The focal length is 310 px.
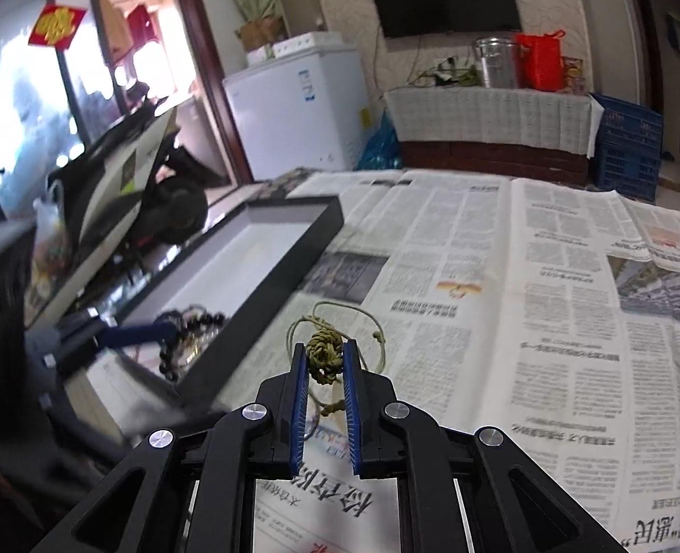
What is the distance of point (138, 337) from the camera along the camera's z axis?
0.588 feet

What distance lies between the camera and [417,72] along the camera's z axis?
1.664 metres

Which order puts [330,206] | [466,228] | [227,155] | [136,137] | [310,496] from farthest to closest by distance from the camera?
[227,155]
[136,137]
[330,206]
[466,228]
[310,496]

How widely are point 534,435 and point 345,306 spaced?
19.2 centimetres

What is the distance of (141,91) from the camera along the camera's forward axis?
40.80 inches

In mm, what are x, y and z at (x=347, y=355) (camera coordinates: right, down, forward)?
(3, 29, 111)

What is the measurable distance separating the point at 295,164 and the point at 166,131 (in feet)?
2.995

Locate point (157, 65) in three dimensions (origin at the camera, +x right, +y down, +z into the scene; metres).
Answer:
(-1.958, -2.323, 2.323)

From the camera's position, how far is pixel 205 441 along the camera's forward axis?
6.6 centimetres

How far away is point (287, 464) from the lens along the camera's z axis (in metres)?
0.063

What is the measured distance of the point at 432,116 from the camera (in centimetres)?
147.2

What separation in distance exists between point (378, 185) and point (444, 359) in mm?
344

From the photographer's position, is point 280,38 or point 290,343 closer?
point 290,343

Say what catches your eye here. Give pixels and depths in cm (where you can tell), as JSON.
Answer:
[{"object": "black tray", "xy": [278, 272], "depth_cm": 28.6}, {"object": "olive cord bracelet", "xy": [324, 353]}]

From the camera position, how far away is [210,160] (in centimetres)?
220.4

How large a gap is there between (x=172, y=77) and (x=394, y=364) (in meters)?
3.828

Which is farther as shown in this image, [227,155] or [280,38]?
[227,155]

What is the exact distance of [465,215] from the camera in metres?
0.356
